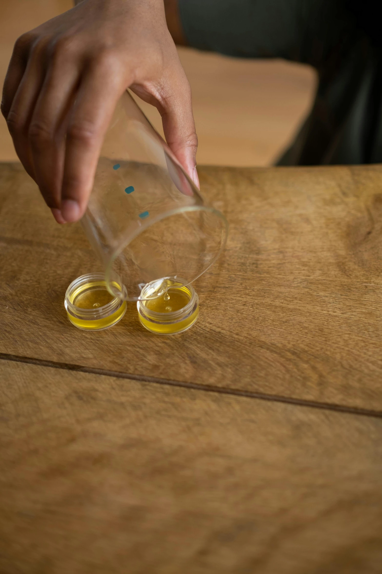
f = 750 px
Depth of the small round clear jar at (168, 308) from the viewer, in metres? Along the camera's viewing axis, the small round clear jar at (168, 308) is 0.432 metres out.
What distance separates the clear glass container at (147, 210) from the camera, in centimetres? The estimated depth of the clear glass container at (147, 210) from the camera is 36.9 centimetres.
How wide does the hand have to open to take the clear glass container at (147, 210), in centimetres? The estimated width of the clear glass container at (147, 210) is 6.1 centimetres.
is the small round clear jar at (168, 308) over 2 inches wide Nope.
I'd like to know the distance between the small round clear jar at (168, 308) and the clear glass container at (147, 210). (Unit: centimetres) In the real scene, the small round clear jar at (168, 308) and the clear glass container at (147, 210) are separated by 8.1 centimetres, point to point.
